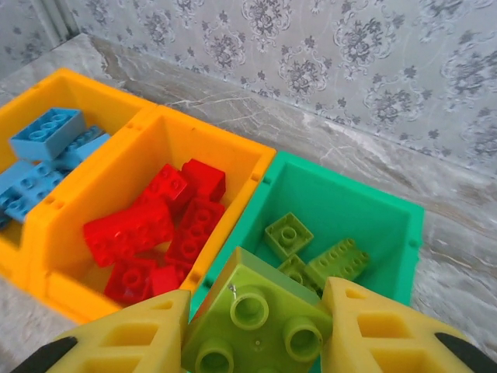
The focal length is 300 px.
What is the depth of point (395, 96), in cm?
35.3
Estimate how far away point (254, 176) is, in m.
0.237
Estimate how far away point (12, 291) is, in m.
0.253
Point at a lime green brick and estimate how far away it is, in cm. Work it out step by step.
Position in the image: (287, 236)
Endpoints: (272, 249), (302, 223)
Size in the image = √((302 − 272)² + (249 − 223)²) = 40 px
Actual size ≈ 3.6 cm
Depth = focal length × actual size / size in the image = 300 × 3.6 / 40 = 27.0 cm
